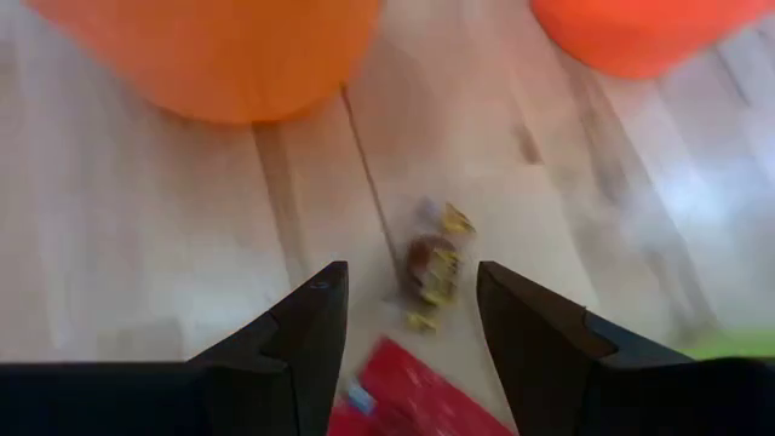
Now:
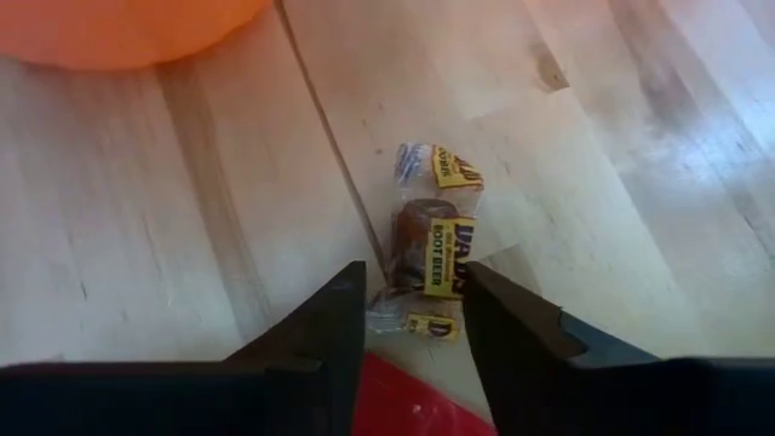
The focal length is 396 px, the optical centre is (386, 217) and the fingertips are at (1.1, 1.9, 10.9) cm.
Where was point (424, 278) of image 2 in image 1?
[426, 289]
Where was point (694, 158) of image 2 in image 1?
[625, 225]
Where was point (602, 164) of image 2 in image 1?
[560, 223]
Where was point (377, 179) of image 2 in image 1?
[400, 215]
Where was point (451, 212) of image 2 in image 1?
[449, 246]
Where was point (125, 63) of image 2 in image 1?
[230, 118]
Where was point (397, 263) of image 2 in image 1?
[411, 277]
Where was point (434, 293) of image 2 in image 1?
[431, 301]
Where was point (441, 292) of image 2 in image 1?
[436, 300]
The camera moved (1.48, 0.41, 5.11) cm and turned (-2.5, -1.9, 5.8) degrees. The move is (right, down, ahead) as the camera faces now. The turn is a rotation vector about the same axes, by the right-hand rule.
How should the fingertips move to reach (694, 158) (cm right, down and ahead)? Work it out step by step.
Same point in image 1: (625, 225)
Lens distortion: small
Without the rotation = (625, 225) rotated by (2.5, 1.9, -5.8) degrees = (642, 182)
Shift in x = 642 - 694 = -52 px
Pixels from centre = 642 - 386 = 256 px
Depth = (focal length * move right - pixels from centre * move ahead) / shift = (396 * 1.48 - 256 * 5.11) / (-52) = (586.08 - 1308.16) / (-52) = -722.08 / (-52) = 13.9 cm
Right of the camera ≈ 11.0 cm
Down from the camera ≈ -2.1 cm
Offset = (right, down, depth) - fingertips = (11.0, -2.1, 13.9) - (1.1, 1.9, 10.9) = (9.9, -4.0, 3.0) cm
Between the fingers? no
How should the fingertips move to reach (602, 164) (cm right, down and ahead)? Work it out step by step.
Same point in image 1: (560, 223)
Lens distortion: small
Without the rotation = (560, 223) rotated by (2.5, 1.9, -5.8) degrees = (575, 187)
Shift in x = 575 - 602 = -27 px
Pixels from centre = 575 - 386 = 189 px
Depth = (focal length * move right - pixels from centre * move ahead) / shift = (396 * 1.48 - 189 * 5.11) / (-27) = (586.08 - 965.79) / (-27) = -379.71 / (-27) = 14.1 cm
Right of the camera = (x - centre x) * depth / focal length = (602 - 386) * 14.1 / 396 = 7.7 cm
Down from the camera = (y - centre y) * depth / focal length = (164 - 217) * 14.1 / 396 = -1.9 cm
Offset = (right, down, depth) - fingertips = (7.7, -1.9, 14.1) - (1.1, 1.9, 10.9) = (6.6, -3.8, 3.2) cm
Between the fingers? no
